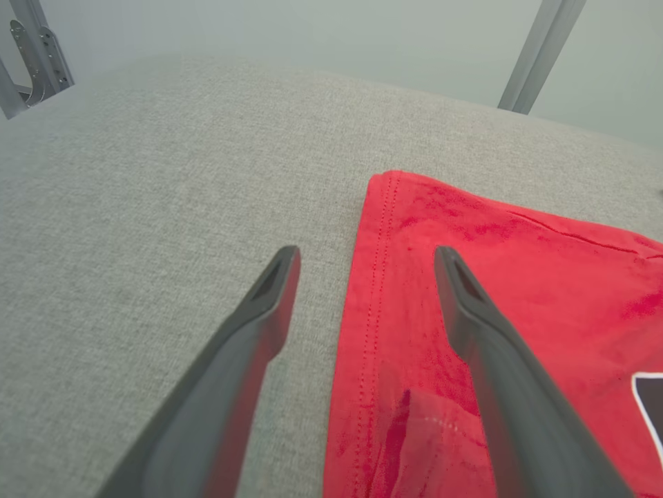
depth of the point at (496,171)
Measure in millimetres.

about 249 mm

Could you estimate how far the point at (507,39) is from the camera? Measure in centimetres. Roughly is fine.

about 56 cm

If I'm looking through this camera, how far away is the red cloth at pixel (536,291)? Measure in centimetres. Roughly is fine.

about 17 cm

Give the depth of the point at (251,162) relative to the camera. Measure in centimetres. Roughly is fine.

about 23 cm

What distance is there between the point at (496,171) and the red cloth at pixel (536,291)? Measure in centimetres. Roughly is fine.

about 12 cm

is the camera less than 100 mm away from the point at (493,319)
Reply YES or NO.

YES

